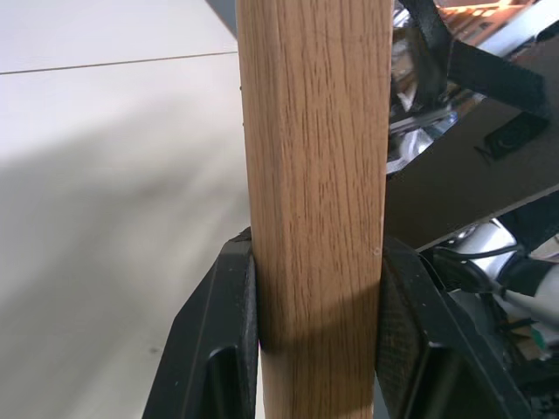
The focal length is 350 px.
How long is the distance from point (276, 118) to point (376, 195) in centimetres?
2.6

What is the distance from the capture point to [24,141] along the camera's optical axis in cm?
23.8

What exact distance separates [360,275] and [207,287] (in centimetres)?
3.2

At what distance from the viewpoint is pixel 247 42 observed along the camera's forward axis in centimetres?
7.3

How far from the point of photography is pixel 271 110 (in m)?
0.07

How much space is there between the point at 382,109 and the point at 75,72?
0.32m

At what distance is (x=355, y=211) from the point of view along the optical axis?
72 millimetres

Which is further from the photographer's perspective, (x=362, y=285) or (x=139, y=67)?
(x=139, y=67)

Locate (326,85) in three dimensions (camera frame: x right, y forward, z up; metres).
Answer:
(0.009, 0.069, 0.025)

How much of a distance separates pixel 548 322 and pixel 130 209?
1.343ft

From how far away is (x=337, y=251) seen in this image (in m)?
0.07

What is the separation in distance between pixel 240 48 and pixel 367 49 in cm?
2.8

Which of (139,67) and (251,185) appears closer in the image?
(251,185)

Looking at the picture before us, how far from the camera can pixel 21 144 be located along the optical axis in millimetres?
235

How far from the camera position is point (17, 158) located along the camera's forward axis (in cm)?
22.8

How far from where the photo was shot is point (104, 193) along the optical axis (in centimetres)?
26.2

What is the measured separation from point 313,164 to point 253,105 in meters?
0.02

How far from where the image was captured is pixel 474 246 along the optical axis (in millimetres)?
360

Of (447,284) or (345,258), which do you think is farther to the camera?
(447,284)

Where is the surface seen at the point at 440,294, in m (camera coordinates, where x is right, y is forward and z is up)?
(0.032, 0.068, -0.017)

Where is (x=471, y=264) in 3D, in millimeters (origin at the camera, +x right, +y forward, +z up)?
(203, 361, -56)
